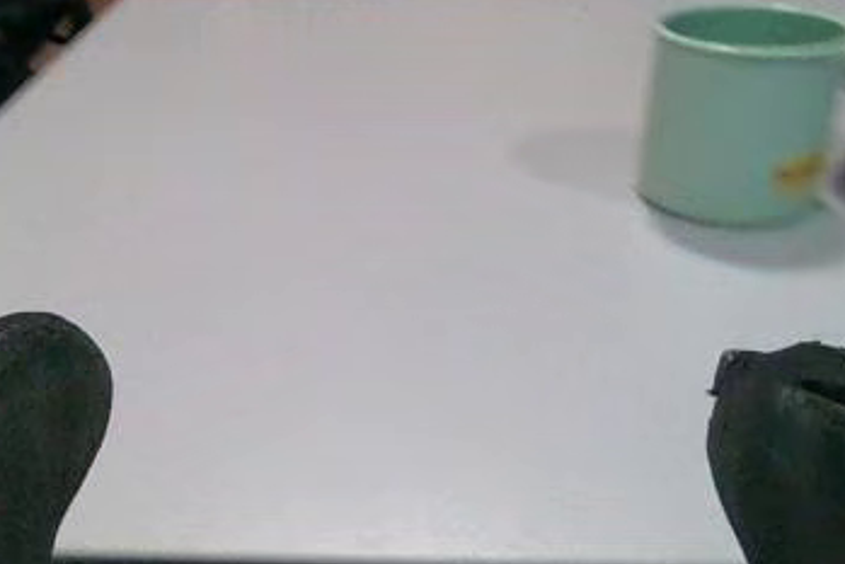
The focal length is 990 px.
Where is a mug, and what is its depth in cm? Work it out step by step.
Location: (742, 114)
Endpoints: (647, 103), (832, 127)
Size in the image = sqrt((832 - 647)^2 + (127 - 103)^2) = 187 px
Actual size ≈ 7.5 cm
Distance = focal length * actual size / size in the image = 990 * 7.5 / 187 = 39.7 cm
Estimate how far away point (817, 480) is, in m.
0.081
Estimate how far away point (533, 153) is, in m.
0.495
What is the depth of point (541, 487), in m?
0.281
